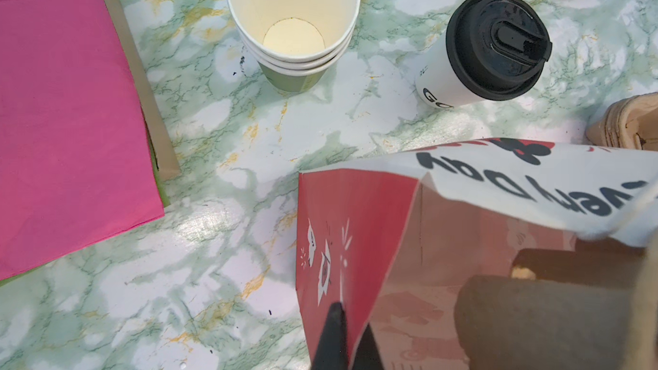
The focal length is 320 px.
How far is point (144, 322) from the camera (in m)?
0.298
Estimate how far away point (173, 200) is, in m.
0.315
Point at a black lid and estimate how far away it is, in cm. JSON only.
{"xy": [498, 44], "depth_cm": 25.9}
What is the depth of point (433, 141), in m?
0.372
